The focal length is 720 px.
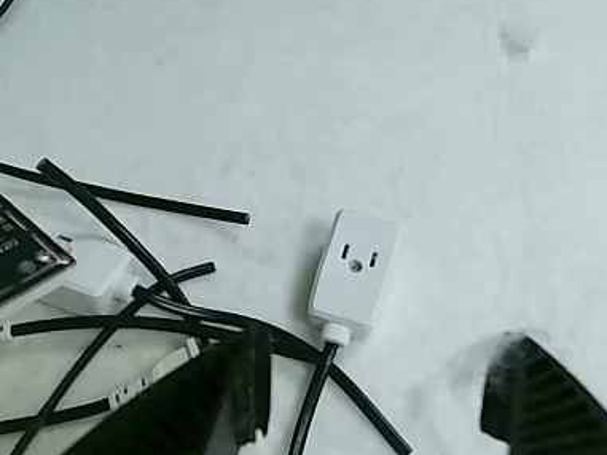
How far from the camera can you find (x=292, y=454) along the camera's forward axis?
265 mm

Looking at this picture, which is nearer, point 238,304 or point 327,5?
point 238,304

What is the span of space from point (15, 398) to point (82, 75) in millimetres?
170

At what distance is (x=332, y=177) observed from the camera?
0.338 m

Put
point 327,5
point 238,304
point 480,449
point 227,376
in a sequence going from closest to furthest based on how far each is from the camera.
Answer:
point 227,376, point 480,449, point 238,304, point 327,5

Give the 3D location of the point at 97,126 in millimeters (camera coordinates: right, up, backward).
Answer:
(-100, 49, -353)

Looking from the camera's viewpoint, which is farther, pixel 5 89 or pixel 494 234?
pixel 5 89

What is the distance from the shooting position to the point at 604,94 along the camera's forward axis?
1.204 ft

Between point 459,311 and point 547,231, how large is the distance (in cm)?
5.9

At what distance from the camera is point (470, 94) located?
1.202 ft

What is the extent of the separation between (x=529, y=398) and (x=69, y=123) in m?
0.296

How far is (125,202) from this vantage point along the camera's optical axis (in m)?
0.328

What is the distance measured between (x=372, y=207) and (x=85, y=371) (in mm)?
142

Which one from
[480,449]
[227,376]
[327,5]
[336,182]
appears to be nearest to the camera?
[227,376]

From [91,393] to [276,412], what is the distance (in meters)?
0.072

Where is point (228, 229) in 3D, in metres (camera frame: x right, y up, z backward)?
(-0.033, -0.001, -0.322)

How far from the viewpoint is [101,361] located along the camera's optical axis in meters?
0.288

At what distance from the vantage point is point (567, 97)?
1.199 feet

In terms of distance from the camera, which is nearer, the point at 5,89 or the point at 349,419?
the point at 349,419

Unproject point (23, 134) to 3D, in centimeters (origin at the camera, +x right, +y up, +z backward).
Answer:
(-13.5, 4.5, -35.1)

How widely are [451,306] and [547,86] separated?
0.140 metres

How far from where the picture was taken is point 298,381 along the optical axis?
11.17 inches

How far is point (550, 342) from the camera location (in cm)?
29.4
